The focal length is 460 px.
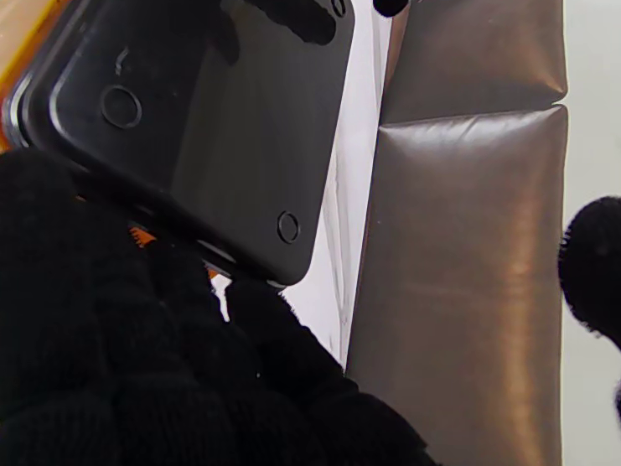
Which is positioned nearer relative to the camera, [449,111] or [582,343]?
[582,343]

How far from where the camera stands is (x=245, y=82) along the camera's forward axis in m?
0.13

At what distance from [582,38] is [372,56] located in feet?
0.70

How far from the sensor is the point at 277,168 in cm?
14.0

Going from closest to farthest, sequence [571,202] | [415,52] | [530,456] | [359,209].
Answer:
[530,456] < [571,202] < [359,209] < [415,52]

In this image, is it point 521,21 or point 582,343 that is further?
point 521,21

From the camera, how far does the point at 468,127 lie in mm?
492

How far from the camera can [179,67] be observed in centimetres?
11.5

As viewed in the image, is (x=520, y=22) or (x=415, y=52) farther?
(x=415, y=52)

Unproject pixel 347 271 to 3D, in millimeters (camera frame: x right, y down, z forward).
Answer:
(36, 38, 457)

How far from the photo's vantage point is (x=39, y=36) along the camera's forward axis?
0.324 feet

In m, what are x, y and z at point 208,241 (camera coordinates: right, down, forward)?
(-0.027, 0.002, 0.121)

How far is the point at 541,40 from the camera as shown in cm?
49.5

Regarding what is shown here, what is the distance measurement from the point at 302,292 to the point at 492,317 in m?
0.17

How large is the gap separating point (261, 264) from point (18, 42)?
82 mm

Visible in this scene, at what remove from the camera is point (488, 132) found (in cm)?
48.0

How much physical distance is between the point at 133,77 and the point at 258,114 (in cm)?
4.1

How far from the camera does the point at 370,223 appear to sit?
0.50 metres

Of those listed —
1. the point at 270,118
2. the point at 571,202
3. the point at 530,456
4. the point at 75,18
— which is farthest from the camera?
the point at 571,202

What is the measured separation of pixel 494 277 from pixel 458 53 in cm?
28.1

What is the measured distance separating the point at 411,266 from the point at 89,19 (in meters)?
0.40

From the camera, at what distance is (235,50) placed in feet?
0.43

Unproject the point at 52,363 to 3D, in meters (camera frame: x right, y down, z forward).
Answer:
(-0.037, 0.018, 0.063)
